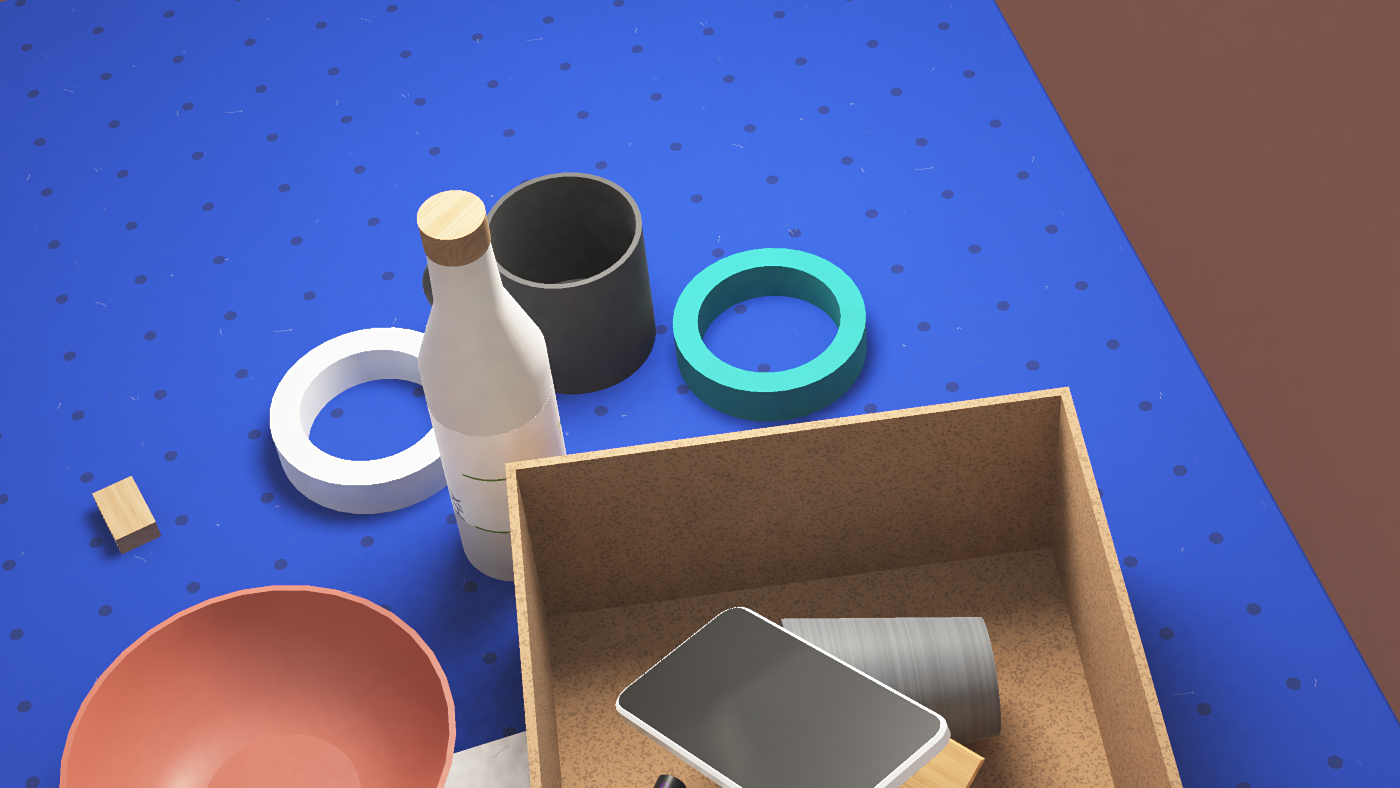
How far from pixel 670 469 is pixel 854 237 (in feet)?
0.916

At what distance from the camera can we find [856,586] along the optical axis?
1.172 meters

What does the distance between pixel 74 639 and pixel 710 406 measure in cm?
34.4

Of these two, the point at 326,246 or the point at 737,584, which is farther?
the point at 326,246

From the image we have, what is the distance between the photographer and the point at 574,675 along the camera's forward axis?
115.1cm

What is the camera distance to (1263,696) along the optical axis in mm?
1118

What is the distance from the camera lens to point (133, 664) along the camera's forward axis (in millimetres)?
1119

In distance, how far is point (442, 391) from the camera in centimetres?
109.1

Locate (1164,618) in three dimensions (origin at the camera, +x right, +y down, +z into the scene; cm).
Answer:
(22.4, 10.8, 115.0)

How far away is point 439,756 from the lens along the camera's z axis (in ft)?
3.559

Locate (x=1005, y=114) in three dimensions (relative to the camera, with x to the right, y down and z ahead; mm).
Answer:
(177, -162, 1383)

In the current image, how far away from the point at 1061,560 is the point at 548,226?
33.4cm

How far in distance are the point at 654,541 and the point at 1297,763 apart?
1.033ft

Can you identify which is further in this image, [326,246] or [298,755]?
[326,246]

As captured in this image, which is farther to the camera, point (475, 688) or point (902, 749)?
point (475, 688)

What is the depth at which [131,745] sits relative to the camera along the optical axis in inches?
43.94

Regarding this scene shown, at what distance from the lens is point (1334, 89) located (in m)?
2.705
